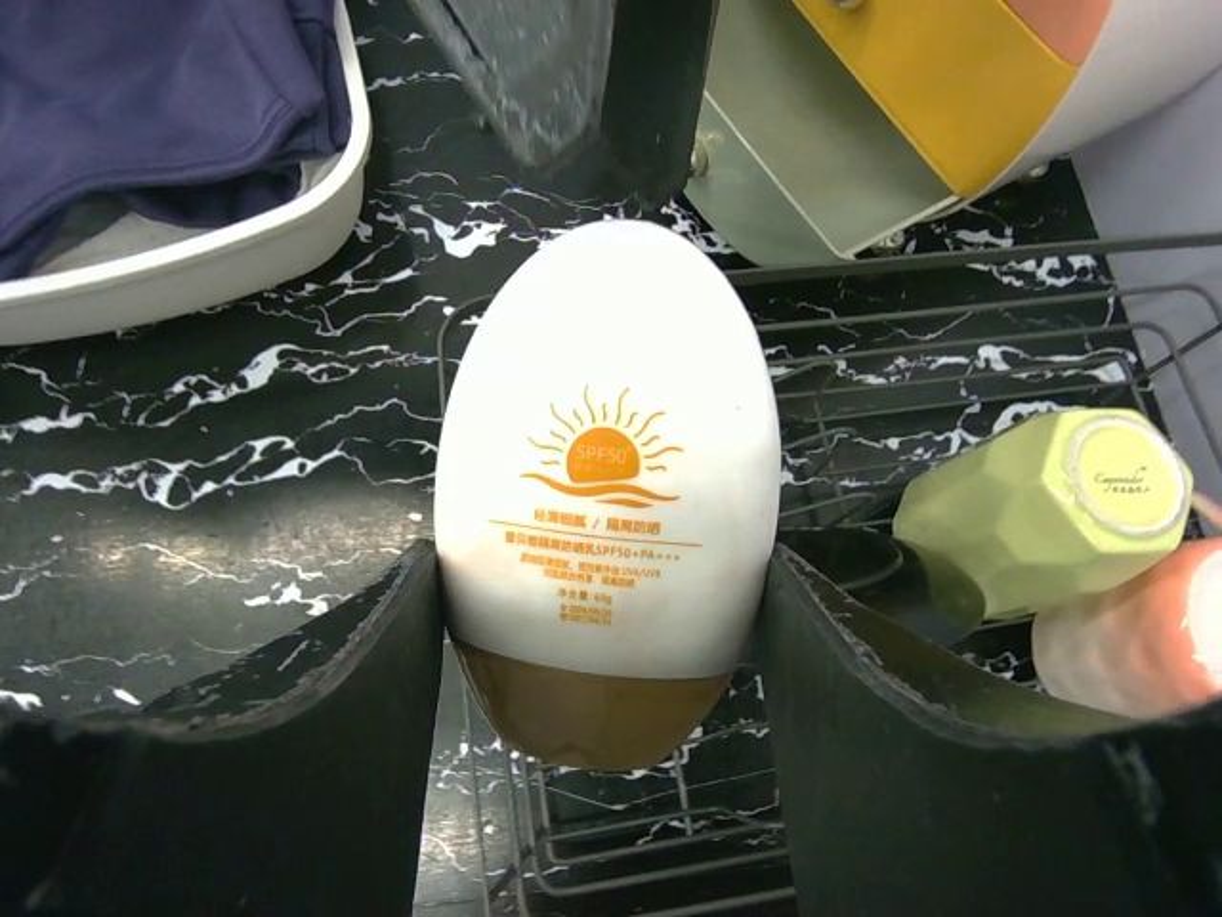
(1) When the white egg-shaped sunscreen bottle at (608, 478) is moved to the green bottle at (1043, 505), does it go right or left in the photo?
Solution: right
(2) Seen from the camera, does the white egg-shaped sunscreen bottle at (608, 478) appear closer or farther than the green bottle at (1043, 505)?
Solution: closer
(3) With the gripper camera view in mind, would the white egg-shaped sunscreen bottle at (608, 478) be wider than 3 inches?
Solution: nope
